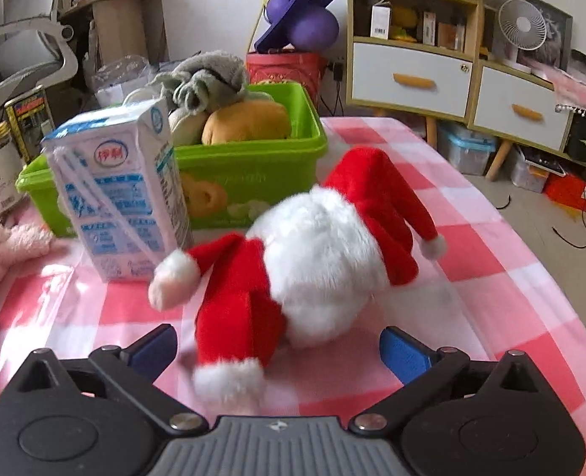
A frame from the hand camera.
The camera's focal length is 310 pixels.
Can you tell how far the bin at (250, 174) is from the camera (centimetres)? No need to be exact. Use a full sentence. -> The bin at (250, 174) is at a depth of 20 cm.
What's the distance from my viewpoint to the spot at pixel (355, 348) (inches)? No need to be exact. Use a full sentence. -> The spot at pixel (355, 348) appears at a camera distance of 6 in.
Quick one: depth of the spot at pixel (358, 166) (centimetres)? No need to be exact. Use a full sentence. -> The spot at pixel (358, 166) appears at a camera distance of 14 cm.
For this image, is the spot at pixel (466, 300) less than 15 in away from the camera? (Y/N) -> Y.
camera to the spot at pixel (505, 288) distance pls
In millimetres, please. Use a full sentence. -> The z-distance from the camera to the spot at pixel (505, 288) is 176 mm.
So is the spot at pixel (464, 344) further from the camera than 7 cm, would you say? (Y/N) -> Y.
